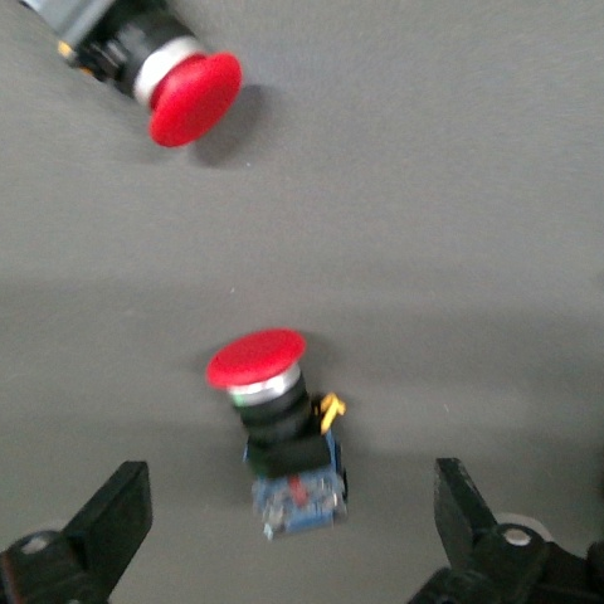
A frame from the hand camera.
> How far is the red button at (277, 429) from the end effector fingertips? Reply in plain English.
It's 0.025 meters.
